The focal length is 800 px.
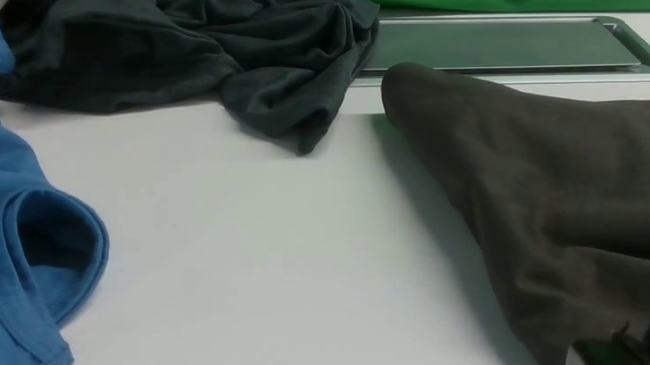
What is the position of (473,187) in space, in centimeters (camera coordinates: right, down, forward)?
(7.1, 0.3, 38.4)

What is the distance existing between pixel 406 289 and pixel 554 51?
30.0 cm

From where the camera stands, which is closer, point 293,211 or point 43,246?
point 43,246

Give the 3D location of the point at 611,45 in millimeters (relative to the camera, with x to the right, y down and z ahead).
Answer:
(214, -102, 607)

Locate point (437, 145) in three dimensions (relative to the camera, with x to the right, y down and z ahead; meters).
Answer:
(0.059, -0.019, 0.421)

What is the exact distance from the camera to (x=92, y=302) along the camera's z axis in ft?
1.159

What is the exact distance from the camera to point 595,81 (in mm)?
557

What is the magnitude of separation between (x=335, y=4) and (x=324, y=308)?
24.6 centimetres

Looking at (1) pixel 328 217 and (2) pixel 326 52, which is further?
(2) pixel 326 52

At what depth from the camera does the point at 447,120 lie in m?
0.428

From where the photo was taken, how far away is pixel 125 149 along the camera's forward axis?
0.459 meters

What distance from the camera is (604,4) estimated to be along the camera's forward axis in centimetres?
66.7

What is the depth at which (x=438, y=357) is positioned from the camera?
1.084 feet

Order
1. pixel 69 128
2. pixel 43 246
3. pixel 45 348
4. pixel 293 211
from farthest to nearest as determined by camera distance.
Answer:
pixel 69 128
pixel 293 211
pixel 43 246
pixel 45 348

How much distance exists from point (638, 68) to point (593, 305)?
0.303 meters

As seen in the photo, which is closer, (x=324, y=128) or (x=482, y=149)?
(x=482, y=149)

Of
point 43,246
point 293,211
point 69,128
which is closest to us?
point 43,246

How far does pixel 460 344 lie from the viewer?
33.7 centimetres

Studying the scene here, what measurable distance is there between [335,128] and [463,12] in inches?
8.79

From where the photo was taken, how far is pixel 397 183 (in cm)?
44.0

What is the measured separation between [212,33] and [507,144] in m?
0.208

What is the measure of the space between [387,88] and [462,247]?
0.440 ft

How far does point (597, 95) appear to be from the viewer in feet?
1.770
